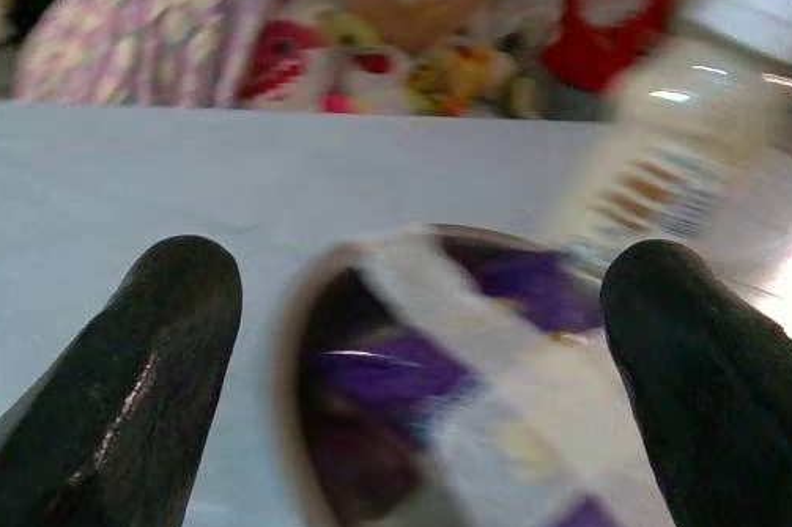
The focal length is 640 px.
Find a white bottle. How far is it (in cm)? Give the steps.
Pixel: (707, 103)
Edges: (628, 72), (747, 170)
Size in the image = √((747 − 628)² + (170 − 72)²) = 154 px
Physical size ≈ 4.5 cm
Depth = focal length × physical size / size in the image = 640 × 4.5 / 154 = 18.7 cm
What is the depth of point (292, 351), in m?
0.166
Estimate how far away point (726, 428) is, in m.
0.072
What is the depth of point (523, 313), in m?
0.184
